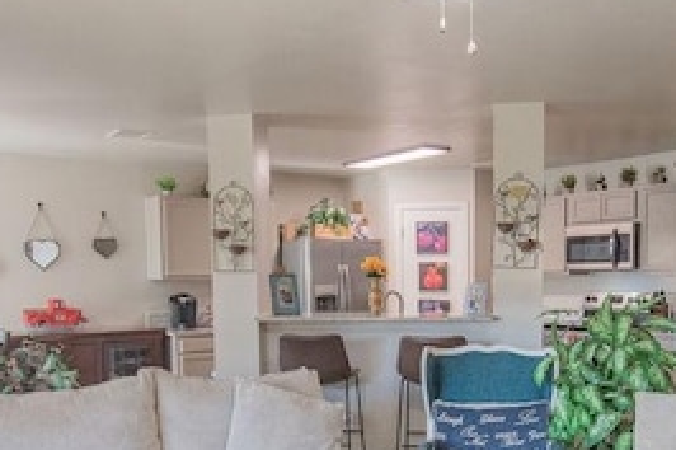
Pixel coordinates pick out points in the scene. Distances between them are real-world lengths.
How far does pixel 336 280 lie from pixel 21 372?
358 centimetres

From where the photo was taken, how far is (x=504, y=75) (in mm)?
4225

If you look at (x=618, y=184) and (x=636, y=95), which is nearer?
(x=636, y=95)

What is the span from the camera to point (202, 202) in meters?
7.45

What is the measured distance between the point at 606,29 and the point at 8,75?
300cm

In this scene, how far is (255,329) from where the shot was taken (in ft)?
16.9

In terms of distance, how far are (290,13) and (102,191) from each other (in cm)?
454

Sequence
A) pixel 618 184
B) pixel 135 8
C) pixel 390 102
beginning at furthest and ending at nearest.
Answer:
pixel 618 184, pixel 390 102, pixel 135 8

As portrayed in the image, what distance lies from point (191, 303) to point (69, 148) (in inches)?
69.1

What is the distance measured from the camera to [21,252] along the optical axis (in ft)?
22.8

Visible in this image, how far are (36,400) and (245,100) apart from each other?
256cm

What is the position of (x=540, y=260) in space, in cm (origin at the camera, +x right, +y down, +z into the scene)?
(126, 23, 474)

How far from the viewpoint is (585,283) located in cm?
723

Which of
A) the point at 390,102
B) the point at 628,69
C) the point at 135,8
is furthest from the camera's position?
the point at 390,102

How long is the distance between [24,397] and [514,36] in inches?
99.3

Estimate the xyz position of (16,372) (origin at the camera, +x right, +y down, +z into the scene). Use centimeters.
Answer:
(-126, 59, 306)

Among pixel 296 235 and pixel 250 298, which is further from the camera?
pixel 296 235

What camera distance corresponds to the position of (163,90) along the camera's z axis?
4.62m

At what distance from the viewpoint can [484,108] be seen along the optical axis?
5046 millimetres

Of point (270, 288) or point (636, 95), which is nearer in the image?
point (636, 95)

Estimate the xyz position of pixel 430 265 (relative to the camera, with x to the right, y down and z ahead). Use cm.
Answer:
(98, 45, 797)

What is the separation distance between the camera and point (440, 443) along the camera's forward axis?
3.38 metres

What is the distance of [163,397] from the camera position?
9.69 ft
